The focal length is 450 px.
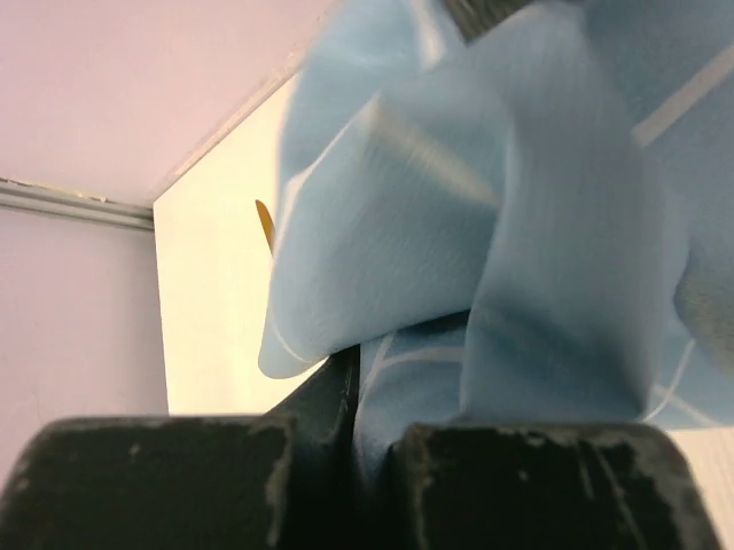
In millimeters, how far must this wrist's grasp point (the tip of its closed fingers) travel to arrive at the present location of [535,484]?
119

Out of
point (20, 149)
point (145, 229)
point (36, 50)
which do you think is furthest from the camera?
point (145, 229)

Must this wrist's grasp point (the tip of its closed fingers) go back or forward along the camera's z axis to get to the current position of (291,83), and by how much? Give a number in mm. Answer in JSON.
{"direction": "forward", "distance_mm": 391}

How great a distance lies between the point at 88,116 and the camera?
1.783 feet

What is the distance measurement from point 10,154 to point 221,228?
283 mm

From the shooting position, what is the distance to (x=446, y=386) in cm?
8.7

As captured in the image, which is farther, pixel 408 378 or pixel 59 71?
pixel 59 71

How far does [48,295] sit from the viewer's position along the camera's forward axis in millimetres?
637

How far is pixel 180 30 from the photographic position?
1.510ft

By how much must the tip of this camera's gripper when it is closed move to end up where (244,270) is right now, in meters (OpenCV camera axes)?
(-0.161, -0.023, 0.417)

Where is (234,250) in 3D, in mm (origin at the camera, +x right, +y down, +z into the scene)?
(-182, -31, 585)

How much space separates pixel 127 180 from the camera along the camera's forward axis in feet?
2.24

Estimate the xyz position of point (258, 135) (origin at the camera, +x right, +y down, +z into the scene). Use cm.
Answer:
(-14.8, -17.8, 57.3)

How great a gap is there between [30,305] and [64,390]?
5.02 inches

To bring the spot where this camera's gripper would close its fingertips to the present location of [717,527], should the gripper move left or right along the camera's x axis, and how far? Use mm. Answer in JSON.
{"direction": "right", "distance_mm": 197}

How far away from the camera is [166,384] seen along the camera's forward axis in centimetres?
71.6

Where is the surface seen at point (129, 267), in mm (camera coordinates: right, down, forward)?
(-406, -11, 736)

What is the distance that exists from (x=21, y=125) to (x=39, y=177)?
118 mm

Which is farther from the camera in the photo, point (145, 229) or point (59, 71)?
point (145, 229)

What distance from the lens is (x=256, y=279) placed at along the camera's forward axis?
0.55m

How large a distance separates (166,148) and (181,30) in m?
0.21

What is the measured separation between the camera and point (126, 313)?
0.71m

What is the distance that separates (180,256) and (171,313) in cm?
8.8

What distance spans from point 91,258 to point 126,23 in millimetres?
394

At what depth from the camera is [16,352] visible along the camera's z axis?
1.931ft

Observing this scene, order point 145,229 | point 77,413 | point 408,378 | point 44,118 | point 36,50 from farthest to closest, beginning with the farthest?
point 145,229
point 77,413
point 44,118
point 36,50
point 408,378
